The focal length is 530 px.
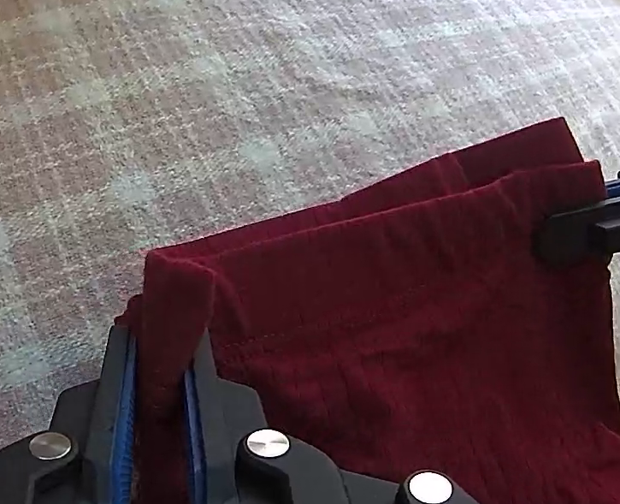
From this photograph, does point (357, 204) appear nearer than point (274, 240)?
No

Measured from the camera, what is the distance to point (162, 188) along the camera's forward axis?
17.0 cm

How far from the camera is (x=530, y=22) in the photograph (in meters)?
0.316

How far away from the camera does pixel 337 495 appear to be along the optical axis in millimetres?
69

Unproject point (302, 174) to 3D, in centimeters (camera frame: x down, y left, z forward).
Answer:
(-2.8, 0.3, 19.3)

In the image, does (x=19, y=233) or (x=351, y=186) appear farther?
(x=351, y=186)

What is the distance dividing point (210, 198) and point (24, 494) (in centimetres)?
12.7

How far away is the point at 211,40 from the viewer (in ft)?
0.659

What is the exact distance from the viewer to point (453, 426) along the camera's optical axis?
0.160m

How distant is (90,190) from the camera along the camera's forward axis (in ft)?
0.521

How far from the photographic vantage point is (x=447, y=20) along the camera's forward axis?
10.75 inches

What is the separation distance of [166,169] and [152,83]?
0.123ft

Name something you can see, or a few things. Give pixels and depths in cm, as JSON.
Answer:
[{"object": "pink-and-white plaid bed cover", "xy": [15, 103], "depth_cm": 15.8}, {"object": "dark red knit garment", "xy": [409, 352], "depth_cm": 15.7}]

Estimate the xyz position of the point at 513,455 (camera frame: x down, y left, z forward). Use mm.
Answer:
(70, -75, 166)

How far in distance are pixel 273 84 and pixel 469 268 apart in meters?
0.105

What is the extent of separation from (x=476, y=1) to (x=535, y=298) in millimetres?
207

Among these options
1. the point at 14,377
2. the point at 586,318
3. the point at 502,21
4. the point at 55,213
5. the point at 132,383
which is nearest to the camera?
the point at 132,383

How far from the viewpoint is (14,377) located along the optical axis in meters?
0.130
